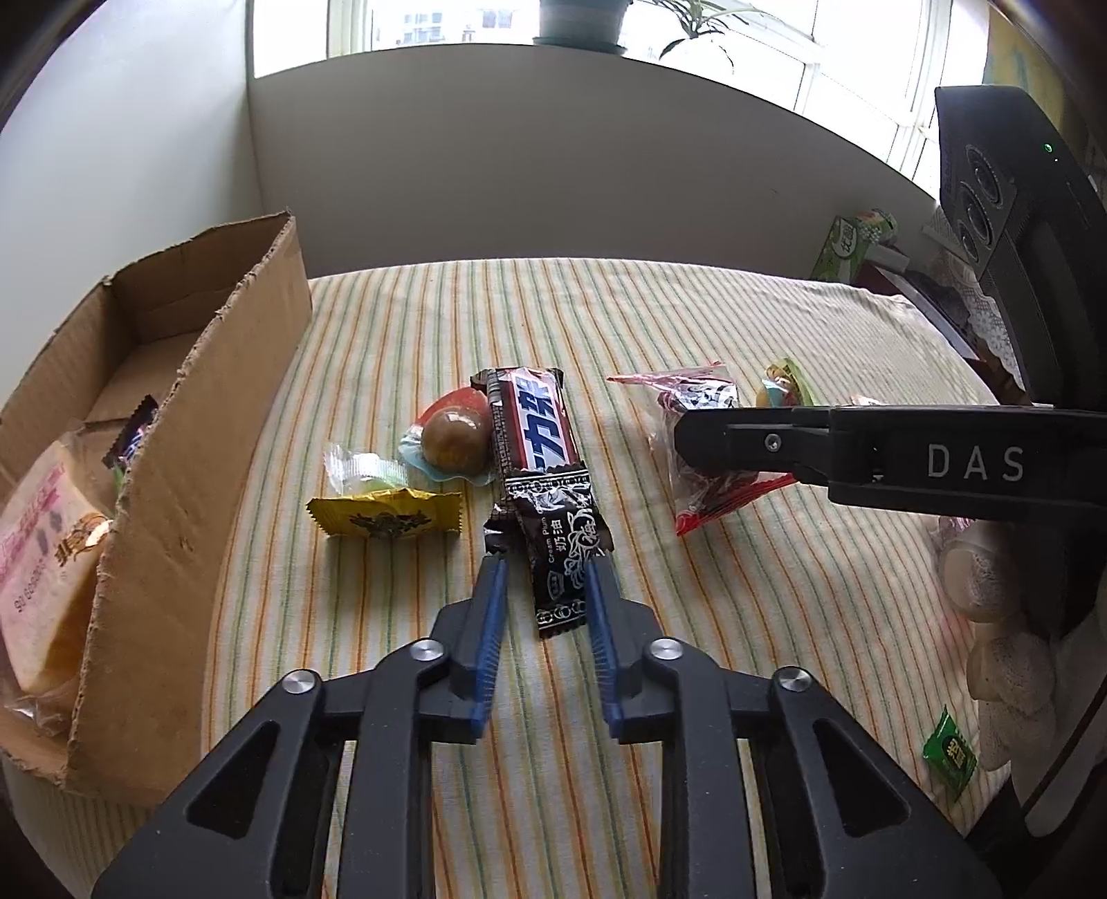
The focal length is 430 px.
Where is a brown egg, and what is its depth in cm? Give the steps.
Pixel: (455, 435)
Opposite edges: (452, 473), (458, 407)
Size in pixels = sqrt((458 - 452)**2 + (473 - 407)**2) = 66 px
Physical size ~ 2.4 cm
Distance = focal length * physical size / size in pixels = 430 * 2.4 / 66 = 15.6 cm
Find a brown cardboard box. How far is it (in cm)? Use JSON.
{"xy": [198, 360], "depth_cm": 9.5}
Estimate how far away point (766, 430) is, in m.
0.099
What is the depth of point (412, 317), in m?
0.209
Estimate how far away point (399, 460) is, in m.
0.153
